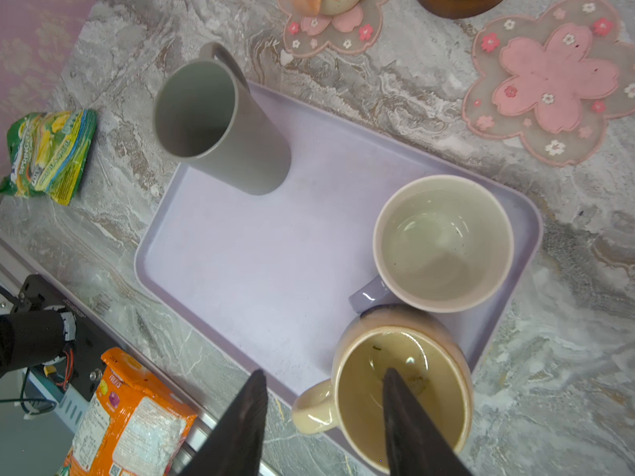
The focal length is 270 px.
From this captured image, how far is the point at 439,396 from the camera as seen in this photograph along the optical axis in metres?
0.20

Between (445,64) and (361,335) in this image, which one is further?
(445,64)

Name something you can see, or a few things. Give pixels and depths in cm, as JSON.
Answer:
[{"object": "lavender cup", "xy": [444, 243], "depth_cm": 24.8}]

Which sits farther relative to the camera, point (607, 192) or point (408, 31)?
point (408, 31)

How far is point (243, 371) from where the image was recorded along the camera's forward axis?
0.30 meters

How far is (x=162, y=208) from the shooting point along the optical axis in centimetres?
34.2

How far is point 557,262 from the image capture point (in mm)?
231

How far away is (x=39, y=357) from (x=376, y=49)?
1.720ft

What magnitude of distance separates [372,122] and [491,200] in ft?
0.53

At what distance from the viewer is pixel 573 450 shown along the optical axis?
0.22 meters

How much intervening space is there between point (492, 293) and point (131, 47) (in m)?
0.55

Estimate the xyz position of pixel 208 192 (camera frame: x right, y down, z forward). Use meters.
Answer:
(-0.135, -0.053, 0.335)

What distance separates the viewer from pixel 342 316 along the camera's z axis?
275 millimetres

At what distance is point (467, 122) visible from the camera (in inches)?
10.26

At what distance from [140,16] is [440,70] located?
1.462 feet

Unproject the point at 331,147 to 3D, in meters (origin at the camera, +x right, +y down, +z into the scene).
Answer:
(0.017, -0.094, 0.296)

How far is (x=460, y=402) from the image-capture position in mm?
168

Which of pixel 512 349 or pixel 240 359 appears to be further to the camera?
pixel 240 359
